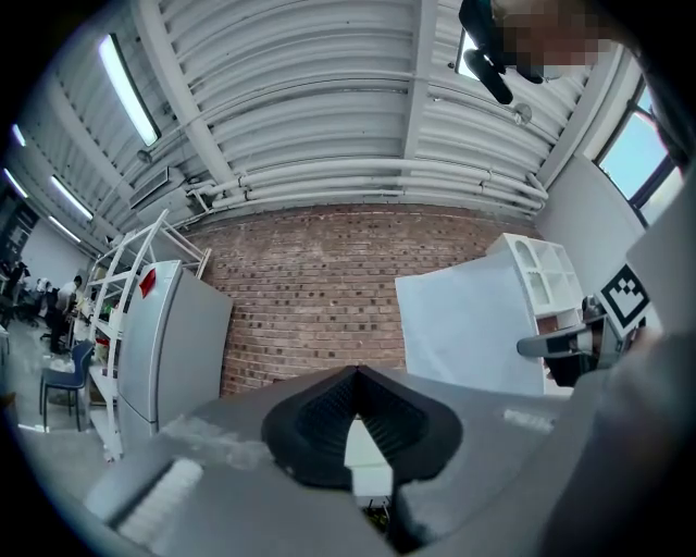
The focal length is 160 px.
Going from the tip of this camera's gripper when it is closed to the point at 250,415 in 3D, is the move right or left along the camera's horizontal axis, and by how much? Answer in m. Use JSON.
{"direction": "left", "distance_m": 0.047}

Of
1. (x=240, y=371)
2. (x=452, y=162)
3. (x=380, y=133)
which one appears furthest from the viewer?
(x=452, y=162)

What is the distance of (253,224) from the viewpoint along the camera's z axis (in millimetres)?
1507

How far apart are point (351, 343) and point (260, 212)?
1635 millimetres

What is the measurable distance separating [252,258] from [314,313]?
796mm

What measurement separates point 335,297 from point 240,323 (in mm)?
756

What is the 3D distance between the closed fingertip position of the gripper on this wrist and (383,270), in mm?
1132

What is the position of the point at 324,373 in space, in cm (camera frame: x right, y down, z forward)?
(-1.7, 5.6, 9.1)

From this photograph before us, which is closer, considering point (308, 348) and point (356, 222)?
point (308, 348)

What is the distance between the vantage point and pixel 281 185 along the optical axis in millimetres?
1314

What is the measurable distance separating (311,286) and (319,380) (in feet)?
3.74

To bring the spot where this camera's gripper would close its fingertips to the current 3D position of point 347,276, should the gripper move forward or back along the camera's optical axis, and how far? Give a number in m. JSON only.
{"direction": "forward", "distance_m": 1.093}

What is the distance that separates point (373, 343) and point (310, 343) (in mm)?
409

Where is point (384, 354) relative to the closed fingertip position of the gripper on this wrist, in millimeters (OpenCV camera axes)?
(190, 400, 859)

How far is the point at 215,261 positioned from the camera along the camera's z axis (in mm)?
1340

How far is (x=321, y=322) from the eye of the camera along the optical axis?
3.516 ft

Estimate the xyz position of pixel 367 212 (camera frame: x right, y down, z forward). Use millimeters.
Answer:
(135, -657, 1477)

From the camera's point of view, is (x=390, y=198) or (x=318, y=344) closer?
(x=318, y=344)

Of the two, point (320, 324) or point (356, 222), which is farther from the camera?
point (356, 222)

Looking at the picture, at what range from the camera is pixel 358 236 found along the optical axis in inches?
53.36

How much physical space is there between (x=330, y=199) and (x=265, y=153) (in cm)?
85.3

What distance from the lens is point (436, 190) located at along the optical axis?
136.6 cm

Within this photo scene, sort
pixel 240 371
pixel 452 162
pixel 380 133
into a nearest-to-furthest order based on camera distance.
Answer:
pixel 240 371 < pixel 380 133 < pixel 452 162

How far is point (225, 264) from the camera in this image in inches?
51.69

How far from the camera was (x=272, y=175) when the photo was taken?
46.22 inches

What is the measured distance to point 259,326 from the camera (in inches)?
42.11

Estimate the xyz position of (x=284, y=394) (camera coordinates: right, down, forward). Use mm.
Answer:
(-32, 52, 64)
